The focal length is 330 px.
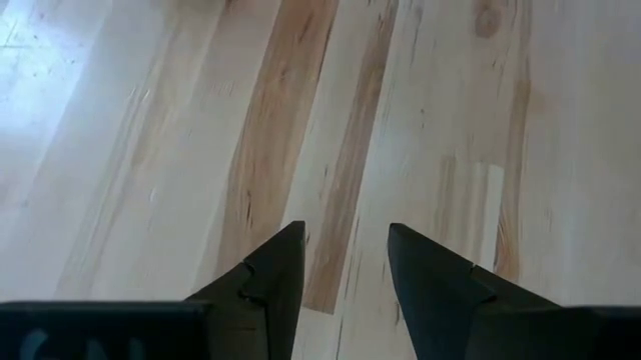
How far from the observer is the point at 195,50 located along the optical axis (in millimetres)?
249

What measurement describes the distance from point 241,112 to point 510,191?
189 mm

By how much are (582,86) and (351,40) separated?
0.163 metres

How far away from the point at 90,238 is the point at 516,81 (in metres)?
0.311

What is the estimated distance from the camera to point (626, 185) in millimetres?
201

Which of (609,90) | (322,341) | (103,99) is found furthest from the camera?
(103,99)

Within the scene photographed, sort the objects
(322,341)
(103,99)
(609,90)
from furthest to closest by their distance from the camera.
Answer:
(103,99), (609,90), (322,341)

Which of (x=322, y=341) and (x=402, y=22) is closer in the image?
(x=322, y=341)

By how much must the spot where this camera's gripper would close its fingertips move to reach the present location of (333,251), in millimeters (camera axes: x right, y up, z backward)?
(-4, -24, -95)

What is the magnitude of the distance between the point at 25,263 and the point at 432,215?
0.892ft

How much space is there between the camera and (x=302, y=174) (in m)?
0.218

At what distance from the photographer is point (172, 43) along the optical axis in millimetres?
252

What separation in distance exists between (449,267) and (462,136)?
165mm

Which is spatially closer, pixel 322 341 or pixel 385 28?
pixel 322 341

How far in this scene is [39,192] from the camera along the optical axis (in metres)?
0.228

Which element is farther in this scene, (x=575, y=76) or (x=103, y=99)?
(x=103, y=99)

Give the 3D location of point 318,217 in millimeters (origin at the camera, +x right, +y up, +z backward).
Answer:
(-2, -22, -210)

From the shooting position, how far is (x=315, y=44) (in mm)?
242

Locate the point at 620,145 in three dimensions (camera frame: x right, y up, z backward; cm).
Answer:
(19.3, 2.5, -20.7)

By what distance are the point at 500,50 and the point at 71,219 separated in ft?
1.063

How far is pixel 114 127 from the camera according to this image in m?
0.237

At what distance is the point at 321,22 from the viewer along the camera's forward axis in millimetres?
247

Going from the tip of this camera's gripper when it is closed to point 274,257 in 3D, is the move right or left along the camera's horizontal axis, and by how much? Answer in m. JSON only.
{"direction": "left", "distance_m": 0.021}

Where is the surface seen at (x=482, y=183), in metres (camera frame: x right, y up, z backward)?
(0.103, 0.000, -0.208)

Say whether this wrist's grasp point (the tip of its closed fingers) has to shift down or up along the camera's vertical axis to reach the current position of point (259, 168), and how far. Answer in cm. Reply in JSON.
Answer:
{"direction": "up", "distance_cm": 2.9}

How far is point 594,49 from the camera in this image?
0.225 metres

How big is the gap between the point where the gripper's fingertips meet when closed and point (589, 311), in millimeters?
75
